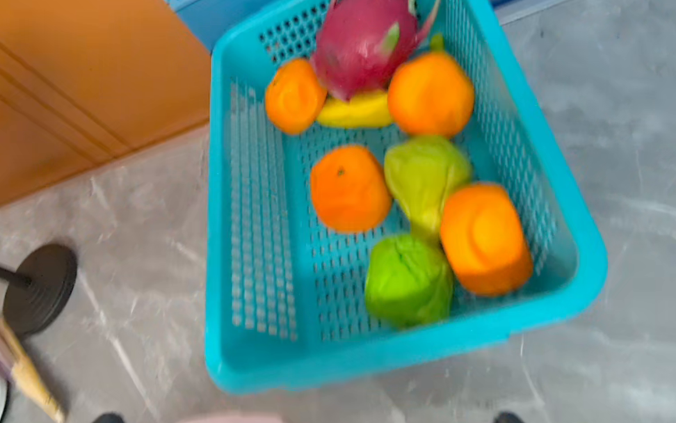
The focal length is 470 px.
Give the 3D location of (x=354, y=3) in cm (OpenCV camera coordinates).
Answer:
(1.3, -17.6, 40.7)

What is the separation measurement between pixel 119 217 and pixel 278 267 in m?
0.29

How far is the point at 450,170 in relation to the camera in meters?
0.37

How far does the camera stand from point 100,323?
537 millimetres

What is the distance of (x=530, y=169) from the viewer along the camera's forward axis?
0.32m

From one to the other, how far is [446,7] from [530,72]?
9.8 cm

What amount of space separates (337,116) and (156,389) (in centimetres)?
31.6

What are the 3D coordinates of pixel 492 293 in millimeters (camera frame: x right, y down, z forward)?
(109, 53, 350)

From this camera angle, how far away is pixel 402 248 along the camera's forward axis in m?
0.36

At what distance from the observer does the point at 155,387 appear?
0.47 m

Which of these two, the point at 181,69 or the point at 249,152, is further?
the point at 181,69

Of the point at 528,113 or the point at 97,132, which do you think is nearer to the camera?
the point at 528,113

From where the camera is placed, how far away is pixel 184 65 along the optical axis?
0.55 metres

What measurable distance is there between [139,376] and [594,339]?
0.42m

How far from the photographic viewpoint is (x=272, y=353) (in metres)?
0.38

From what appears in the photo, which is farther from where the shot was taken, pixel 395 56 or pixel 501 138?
pixel 395 56

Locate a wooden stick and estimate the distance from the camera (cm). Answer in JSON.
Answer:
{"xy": [30, 371], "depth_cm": 52.9}

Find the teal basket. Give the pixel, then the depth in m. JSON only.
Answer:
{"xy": [375, 364], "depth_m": 0.291}

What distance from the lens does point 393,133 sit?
0.47m
